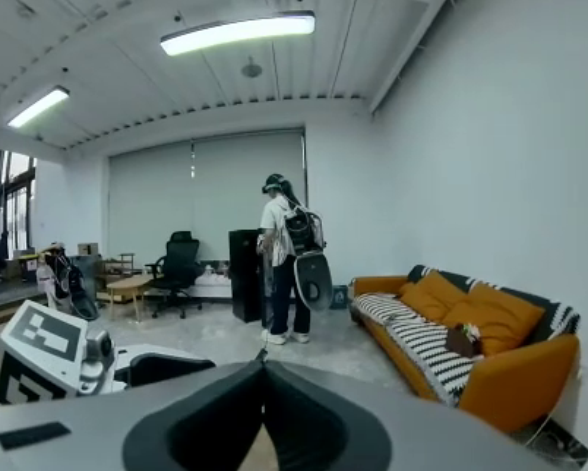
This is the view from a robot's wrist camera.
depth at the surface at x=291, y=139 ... 11 feet
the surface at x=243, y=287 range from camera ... 8 feet
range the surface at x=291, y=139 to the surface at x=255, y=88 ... 3 feet
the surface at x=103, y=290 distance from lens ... 9 feet
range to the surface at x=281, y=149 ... 11 feet
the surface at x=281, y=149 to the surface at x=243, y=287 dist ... 7 feet
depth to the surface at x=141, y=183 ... 11 feet
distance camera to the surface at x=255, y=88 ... 9 feet
